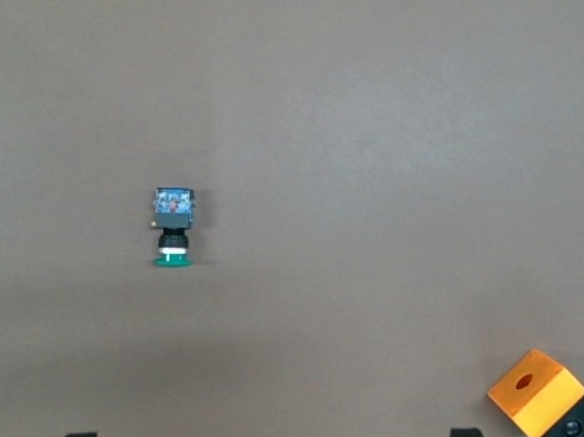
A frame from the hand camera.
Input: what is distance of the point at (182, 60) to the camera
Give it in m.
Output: Roughly 0.608m.
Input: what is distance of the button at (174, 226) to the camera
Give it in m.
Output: Roughly 0.592m.
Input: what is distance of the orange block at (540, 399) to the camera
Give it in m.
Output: Roughly 0.556m.
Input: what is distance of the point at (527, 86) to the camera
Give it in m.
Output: Roughly 0.610m.
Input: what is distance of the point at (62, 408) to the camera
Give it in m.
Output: Roughly 0.628m.
